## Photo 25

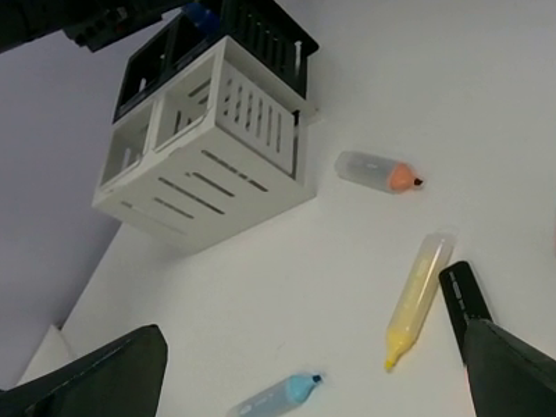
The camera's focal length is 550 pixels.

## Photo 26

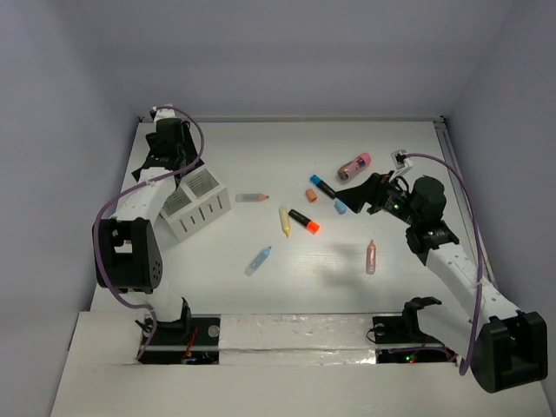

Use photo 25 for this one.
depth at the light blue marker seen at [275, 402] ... 0.429 m
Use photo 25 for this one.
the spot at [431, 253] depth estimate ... 0.387 m
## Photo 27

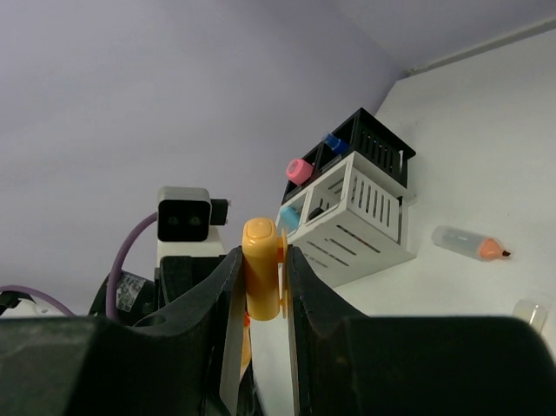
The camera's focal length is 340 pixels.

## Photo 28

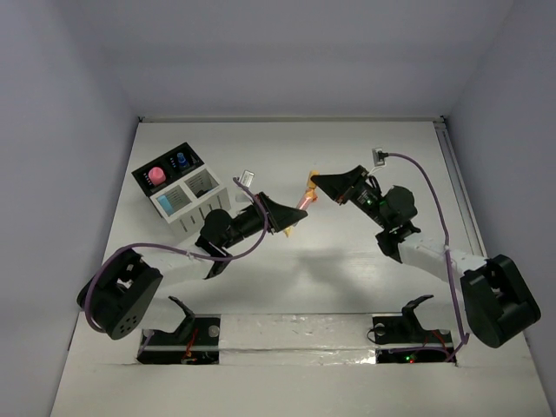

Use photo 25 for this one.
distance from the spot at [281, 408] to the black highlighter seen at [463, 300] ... 0.173 m
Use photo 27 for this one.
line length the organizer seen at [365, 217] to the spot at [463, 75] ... 0.354 m
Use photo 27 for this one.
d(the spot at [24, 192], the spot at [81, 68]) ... 0.262 m
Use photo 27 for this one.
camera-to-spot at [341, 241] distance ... 0.461 m
